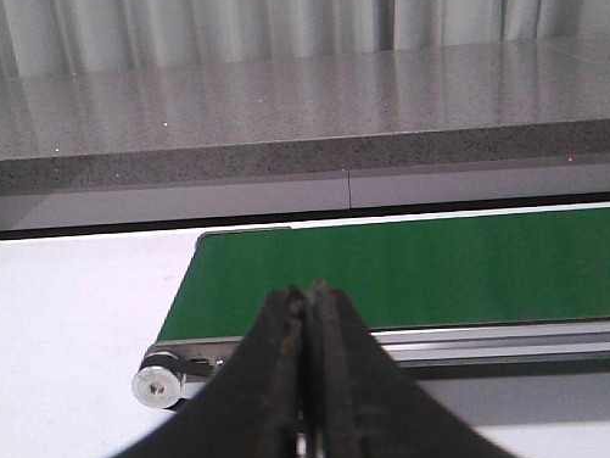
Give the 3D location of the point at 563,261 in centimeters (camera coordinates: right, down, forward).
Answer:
(17.3, 2.1, 40.5)

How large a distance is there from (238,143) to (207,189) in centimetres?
6.8

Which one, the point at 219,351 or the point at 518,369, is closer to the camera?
the point at 219,351

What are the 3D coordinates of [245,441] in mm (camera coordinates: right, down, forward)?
(-7, 24, 68)

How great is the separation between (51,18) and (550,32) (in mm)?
963

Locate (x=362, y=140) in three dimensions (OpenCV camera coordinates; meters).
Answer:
(0.061, -0.094, 0.632)

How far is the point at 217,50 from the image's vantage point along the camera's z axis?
3.851 ft

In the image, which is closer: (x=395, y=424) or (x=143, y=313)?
(x=395, y=424)

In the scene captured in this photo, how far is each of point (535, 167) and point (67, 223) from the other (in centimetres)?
53.1

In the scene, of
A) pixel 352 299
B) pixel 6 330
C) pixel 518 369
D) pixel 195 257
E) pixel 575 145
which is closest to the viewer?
pixel 352 299

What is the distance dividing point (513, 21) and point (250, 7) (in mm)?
513

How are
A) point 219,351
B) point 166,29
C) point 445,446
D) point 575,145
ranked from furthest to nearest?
1. point 166,29
2. point 575,145
3. point 219,351
4. point 445,446

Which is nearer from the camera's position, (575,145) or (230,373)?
(230,373)

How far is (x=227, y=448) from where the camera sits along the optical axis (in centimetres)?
6.7

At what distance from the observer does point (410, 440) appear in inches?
2.73

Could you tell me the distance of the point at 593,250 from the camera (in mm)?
415

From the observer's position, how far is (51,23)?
3.718ft

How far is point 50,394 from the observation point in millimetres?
437

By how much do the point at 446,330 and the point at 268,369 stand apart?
0.912ft

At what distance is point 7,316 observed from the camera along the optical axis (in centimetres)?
54.2

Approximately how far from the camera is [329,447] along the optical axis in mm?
77

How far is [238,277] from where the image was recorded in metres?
0.427

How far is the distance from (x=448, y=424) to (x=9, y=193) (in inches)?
27.55
